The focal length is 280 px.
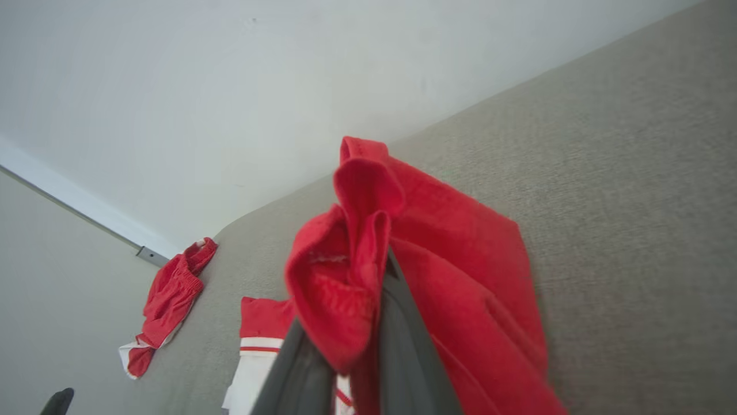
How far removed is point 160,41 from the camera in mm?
497

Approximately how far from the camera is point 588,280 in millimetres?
153

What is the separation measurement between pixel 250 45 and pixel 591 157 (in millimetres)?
514

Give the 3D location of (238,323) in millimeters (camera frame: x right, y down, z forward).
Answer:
(-154, 140, 328)

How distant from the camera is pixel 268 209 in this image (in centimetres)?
51.7

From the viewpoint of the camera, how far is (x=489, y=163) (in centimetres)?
25.3

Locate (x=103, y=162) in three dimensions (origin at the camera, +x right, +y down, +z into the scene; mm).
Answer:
(-774, -122, 794)

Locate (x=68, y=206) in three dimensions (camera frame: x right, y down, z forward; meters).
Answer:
(-1.000, 0.009, 0.890)

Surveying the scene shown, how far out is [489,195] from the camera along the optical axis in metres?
0.229

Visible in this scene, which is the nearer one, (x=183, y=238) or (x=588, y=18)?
(x=588, y=18)

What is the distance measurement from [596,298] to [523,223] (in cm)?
6.3

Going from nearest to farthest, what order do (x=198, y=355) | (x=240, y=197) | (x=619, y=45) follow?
(x=619, y=45), (x=198, y=355), (x=240, y=197)

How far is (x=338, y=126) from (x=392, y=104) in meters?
0.119

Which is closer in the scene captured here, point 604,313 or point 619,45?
point 604,313

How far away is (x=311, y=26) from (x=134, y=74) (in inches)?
16.23

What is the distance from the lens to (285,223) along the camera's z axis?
41.9 cm

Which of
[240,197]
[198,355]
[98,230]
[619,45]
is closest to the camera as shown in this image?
[619,45]

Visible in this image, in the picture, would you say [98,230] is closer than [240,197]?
No

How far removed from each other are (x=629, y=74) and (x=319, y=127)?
0.472 meters

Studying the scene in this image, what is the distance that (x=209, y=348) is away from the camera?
1.108ft

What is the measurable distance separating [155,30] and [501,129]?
600 mm

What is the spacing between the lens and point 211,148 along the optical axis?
67.3 centimetres

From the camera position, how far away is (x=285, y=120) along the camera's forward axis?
1.878ft
